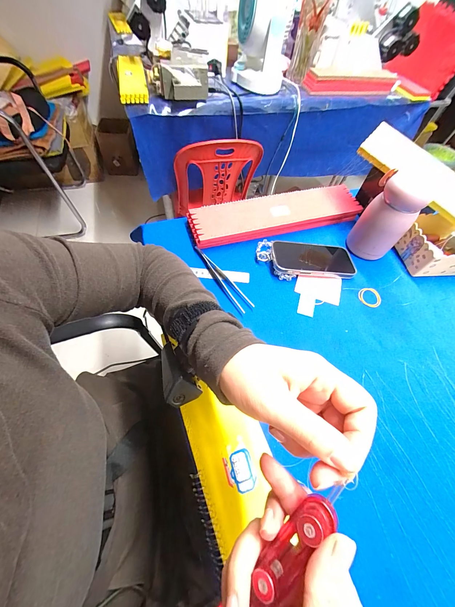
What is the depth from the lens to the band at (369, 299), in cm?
41.0
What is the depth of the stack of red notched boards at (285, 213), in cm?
47.7
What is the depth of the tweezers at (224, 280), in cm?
40.8
